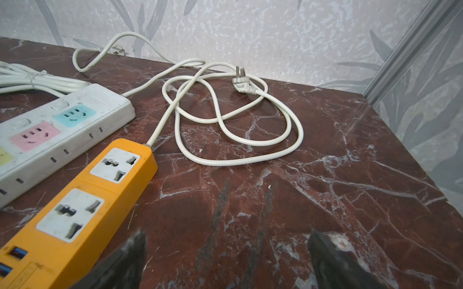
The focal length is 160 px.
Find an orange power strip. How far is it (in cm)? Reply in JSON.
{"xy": [53, 251], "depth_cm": 12.2}
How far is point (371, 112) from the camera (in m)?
0.344
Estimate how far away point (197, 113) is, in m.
0.281
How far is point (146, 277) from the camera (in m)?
0.137
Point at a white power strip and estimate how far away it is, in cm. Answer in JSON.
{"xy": [52, 134], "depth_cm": 18.4}
